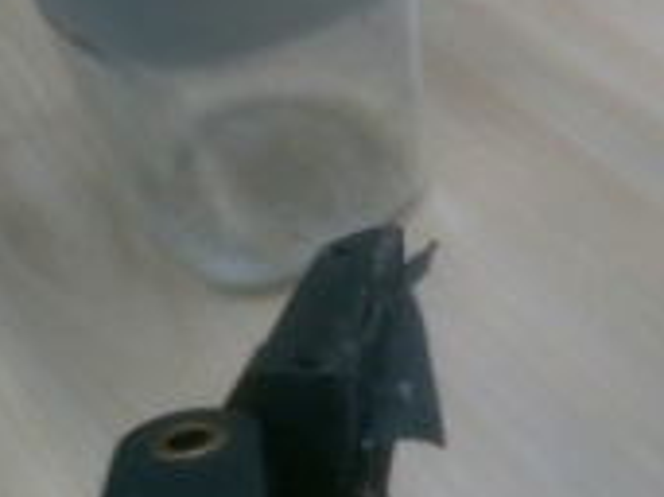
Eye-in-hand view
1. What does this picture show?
A blurry view of a clear jar with a grey lid on a pale wood-grain surface, with a dark gripper in front of it.
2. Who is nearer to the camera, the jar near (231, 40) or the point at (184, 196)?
The jar near (231, 40).
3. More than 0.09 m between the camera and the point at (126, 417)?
Yes.
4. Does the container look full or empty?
It looks empty
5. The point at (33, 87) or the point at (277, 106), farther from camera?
The point at (33, 87).
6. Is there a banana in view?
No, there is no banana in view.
